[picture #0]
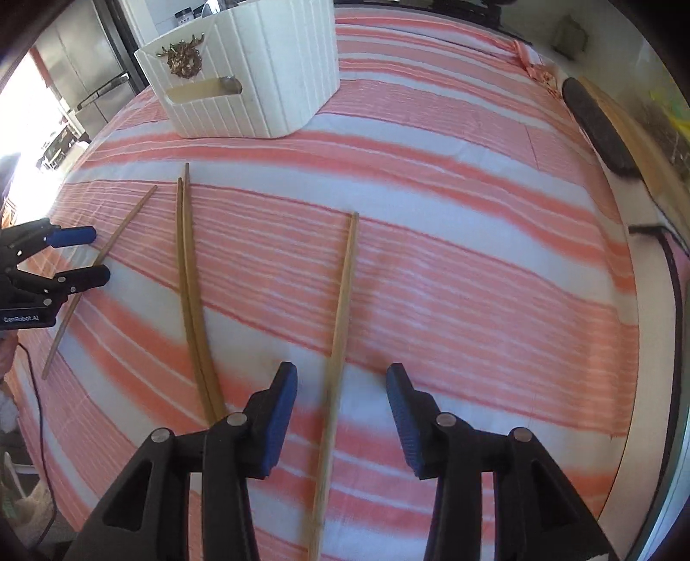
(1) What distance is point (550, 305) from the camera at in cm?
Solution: 12.4 centimetres.
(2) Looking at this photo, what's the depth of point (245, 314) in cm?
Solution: 13.8 centimetres.
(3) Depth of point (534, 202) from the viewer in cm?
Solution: 14.8 centimetres.
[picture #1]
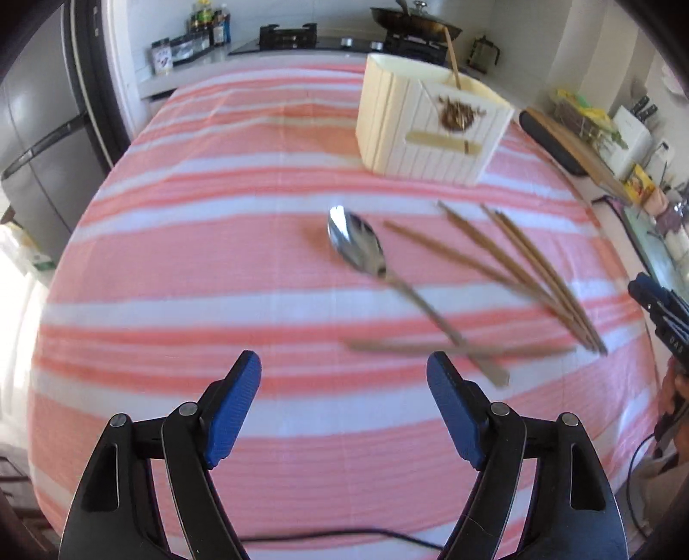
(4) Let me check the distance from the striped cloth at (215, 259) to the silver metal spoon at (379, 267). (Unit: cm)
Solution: 13.8 centimetres.
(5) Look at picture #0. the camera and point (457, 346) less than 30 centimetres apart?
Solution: Yes.
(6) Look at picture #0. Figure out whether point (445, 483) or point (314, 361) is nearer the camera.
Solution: Point (445, 483).
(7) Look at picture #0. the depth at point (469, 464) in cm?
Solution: 5.6 centimetres.
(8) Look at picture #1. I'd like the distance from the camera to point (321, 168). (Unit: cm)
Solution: 28.1 centimetres.
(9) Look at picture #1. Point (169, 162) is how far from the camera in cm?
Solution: 27.3 centimetres.
